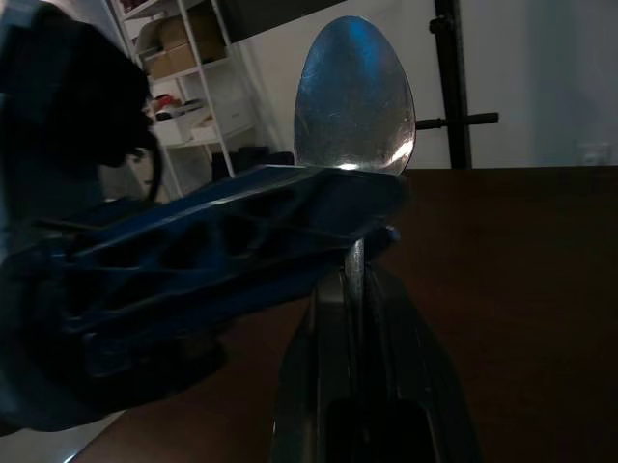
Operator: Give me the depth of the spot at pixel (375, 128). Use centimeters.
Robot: I'd estimate 11.9 cm.
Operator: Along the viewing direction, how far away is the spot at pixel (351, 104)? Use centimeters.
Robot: Roughly 12.3 cm from the viewpoint.
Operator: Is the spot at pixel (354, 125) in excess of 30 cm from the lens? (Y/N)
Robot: N
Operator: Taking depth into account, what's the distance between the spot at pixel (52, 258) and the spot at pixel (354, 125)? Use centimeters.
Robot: Somewhere around 9.2 cm.
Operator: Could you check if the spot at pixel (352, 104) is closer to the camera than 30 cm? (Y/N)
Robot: Y
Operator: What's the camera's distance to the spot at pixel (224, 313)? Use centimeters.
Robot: Around 10.1 cm.
